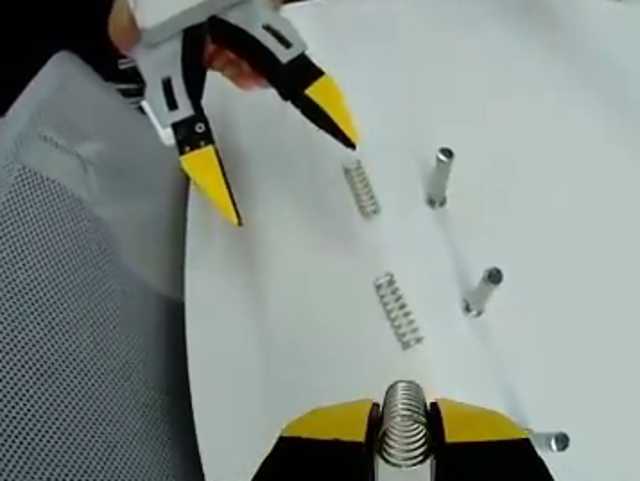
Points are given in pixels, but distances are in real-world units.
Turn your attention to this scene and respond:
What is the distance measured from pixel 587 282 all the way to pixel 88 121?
0.421 metres

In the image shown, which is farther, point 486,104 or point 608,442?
point 486,104

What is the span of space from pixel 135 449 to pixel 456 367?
231mm

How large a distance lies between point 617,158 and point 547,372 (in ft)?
0.775

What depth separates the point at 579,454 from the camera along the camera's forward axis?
0.179m

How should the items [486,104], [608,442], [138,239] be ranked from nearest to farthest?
[608,442]
[138,239]
[486,104]

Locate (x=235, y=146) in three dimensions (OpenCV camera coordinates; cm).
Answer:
(-8.3, -9.0, 35.5)

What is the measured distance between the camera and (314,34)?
0.435 metres

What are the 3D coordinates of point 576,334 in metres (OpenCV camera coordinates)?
(0.179, 0.069, 0.220)

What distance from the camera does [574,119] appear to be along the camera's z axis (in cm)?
31.7

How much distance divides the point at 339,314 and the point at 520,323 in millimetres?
127

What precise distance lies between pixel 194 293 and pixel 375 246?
146mm

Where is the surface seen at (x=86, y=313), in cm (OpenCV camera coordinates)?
(-16.9, 5.0, 23.2)

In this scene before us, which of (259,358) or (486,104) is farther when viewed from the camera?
(486,104)

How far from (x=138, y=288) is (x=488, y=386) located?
26.9cm

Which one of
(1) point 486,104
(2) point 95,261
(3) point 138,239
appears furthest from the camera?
(1) point 486,104

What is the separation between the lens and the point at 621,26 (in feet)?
1.341

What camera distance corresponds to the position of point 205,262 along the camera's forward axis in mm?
298

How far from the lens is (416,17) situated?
435 millimetres

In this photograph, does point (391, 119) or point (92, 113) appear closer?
point (92, 113)

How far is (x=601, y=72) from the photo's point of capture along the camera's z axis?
0.351 meters

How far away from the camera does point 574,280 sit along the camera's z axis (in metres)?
0.239

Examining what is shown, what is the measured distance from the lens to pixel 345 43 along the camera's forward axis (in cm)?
41.6
